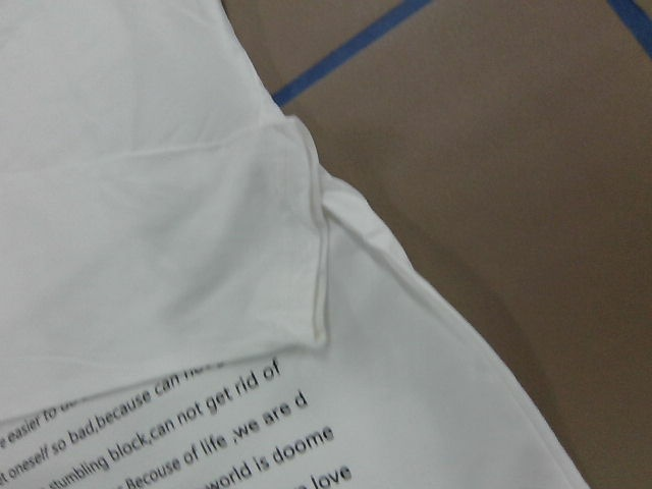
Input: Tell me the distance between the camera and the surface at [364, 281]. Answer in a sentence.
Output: Its depth is about 255mm.
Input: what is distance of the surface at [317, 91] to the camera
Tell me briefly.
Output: 272mm or so.
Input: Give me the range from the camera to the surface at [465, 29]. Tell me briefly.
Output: 248mm.
